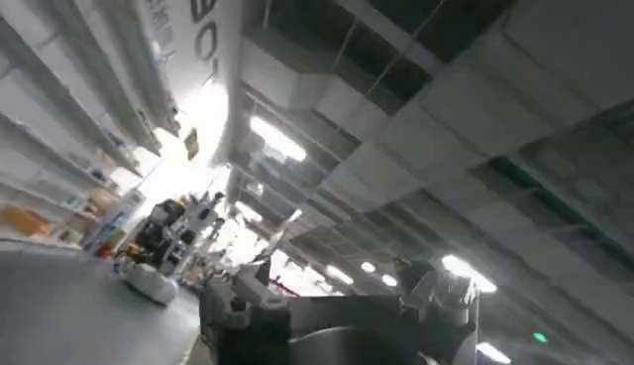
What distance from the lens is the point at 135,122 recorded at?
10.170ft

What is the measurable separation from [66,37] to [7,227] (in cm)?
173.1

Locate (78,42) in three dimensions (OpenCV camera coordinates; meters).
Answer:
(-1.531, -0.926, 2.050)

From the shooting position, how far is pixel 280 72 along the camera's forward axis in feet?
15.965

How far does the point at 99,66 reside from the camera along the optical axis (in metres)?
2.258

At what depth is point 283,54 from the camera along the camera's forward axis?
4.682 metres

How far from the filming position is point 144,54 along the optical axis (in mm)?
2494

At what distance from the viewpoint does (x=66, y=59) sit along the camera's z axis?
2.115m

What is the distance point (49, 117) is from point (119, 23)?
856mm

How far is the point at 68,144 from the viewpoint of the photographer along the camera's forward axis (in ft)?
8.985

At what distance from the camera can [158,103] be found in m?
3.297

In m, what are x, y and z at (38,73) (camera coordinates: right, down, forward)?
(-1.703, -0.691, 1.955)

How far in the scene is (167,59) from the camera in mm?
3319

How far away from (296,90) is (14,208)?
3.614m

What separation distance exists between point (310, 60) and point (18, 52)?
3476 millimetres

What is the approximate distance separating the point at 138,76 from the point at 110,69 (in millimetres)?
740

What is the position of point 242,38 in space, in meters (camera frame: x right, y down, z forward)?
(-1.141, -2.179, 4.731)
